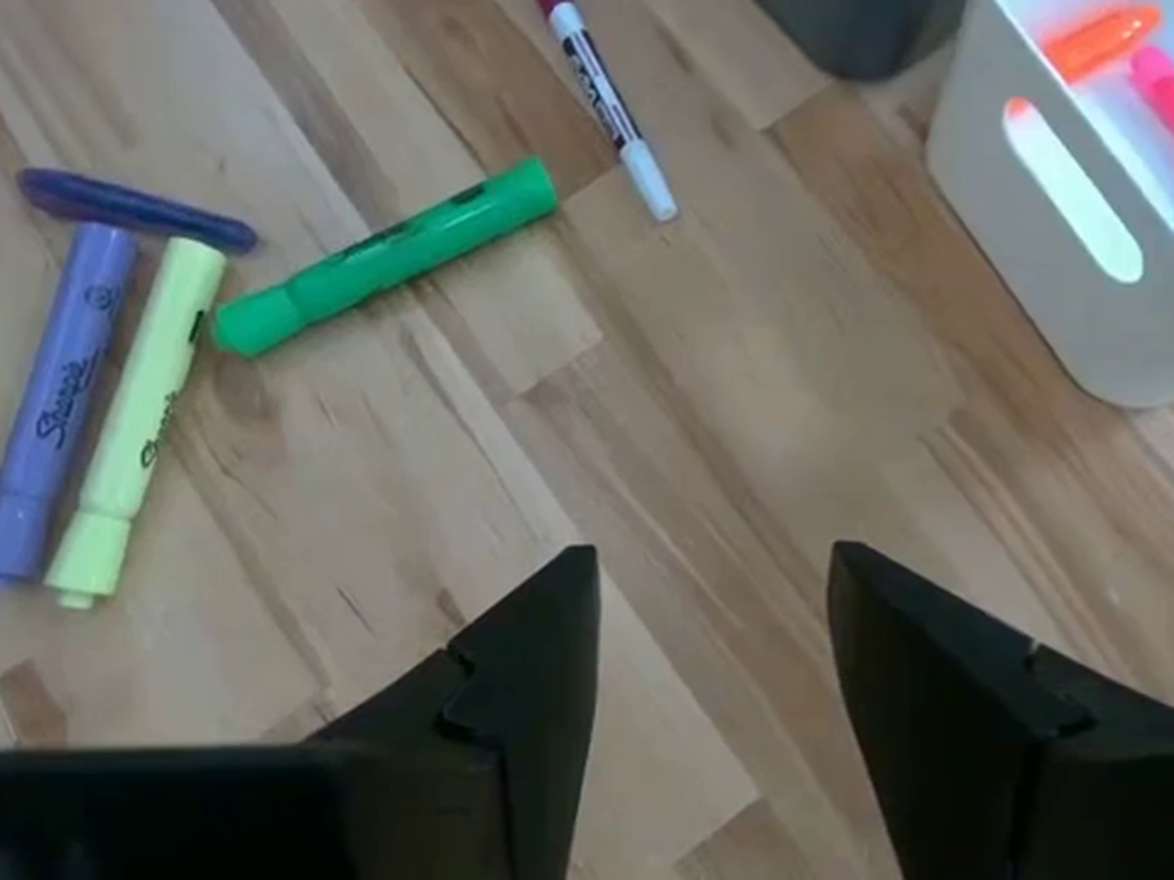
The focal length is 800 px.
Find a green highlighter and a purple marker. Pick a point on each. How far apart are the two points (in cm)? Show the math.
Green highlighter: at (265, 317), depth ≈ 25.9 cm
Purple marker: at (89, 292), depth ≈ 26.2 cm
Gap in the image plane ≈ 6.1 cm
Depth gap = 26.2 − 25.9 = 0.3 cm
Distance = √(gap in the image plane² + depth gap²) = √(6.1² + 0.3²) = 6.1 cm
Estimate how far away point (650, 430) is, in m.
0.26
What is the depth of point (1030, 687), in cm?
6.6
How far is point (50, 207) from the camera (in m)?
0.28
